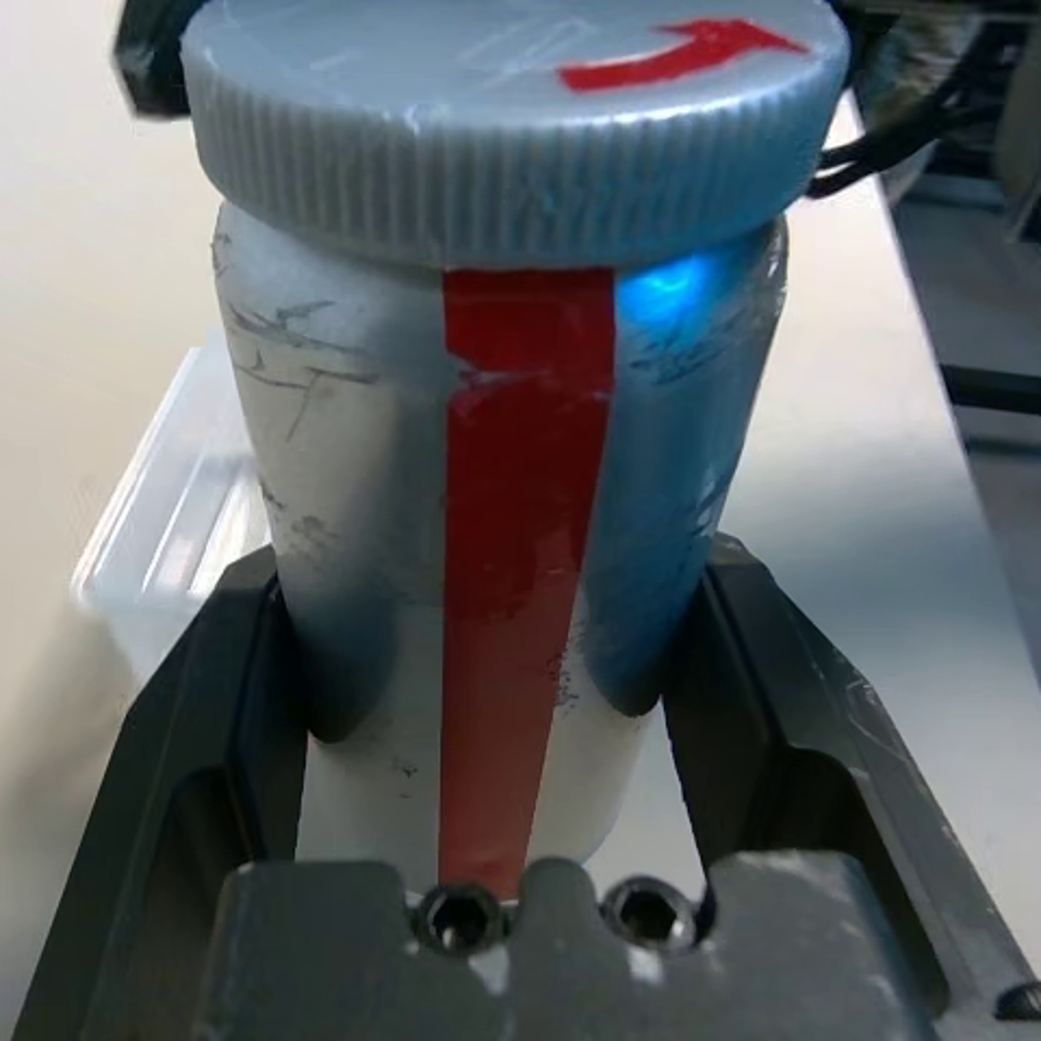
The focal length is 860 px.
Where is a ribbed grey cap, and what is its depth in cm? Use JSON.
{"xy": [417, 131], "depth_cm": 5.3}
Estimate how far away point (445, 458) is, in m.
0.068
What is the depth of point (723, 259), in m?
0.063
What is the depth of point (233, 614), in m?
0.098
